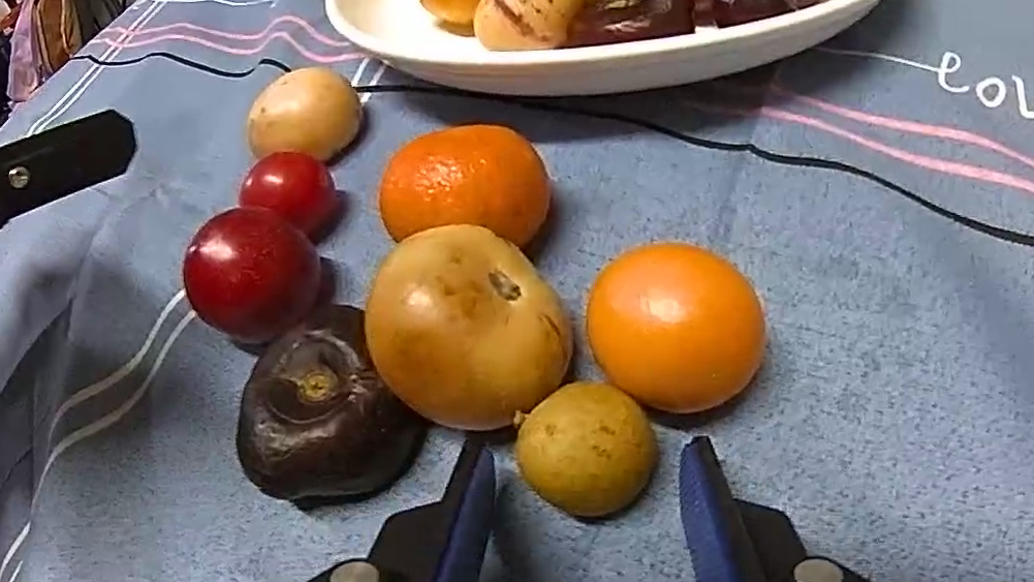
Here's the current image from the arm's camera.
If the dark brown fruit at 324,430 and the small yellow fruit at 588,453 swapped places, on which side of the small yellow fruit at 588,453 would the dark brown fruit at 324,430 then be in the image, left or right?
right
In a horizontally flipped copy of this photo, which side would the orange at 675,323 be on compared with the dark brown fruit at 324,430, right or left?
left
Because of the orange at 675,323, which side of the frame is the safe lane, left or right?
left
